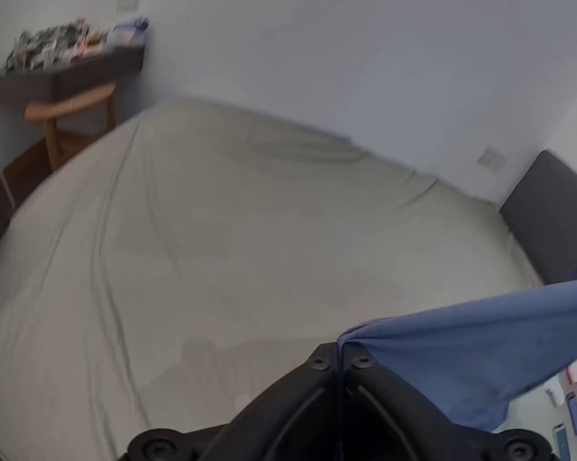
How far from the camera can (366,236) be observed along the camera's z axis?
74.1cm

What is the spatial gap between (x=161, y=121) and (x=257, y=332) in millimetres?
944

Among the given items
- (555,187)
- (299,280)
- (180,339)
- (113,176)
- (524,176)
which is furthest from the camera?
(524,176)

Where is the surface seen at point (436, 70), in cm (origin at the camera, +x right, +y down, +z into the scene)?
(65.1, -75.8, 90.4)

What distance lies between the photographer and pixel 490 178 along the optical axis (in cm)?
117.4

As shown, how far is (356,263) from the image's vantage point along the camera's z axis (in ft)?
2.14

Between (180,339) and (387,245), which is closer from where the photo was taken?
(180,339)

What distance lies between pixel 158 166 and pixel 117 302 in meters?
0.47

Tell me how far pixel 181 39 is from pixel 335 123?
0.93 metres

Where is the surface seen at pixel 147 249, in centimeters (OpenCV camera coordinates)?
(-31.8, 4.2, 53.1)

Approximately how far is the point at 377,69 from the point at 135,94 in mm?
1350

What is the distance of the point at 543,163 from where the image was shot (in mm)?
898

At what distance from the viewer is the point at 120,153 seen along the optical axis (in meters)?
0.75

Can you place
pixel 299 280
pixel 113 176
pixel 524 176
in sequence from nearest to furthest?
pixel 299 280, pixel 113 176, pixel 524 176

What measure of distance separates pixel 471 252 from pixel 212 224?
927 mm

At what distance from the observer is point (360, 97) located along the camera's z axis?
3.575 feet

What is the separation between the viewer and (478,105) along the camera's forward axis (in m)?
0.94

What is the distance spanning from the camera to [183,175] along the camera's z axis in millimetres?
744

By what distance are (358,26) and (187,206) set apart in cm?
101.5

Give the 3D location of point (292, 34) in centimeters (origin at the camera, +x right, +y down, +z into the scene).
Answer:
(-2.2, -88.3, 95.2)

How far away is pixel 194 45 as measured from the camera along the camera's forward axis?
103.8 centimetres

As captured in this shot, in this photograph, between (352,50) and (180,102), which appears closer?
(352,50)
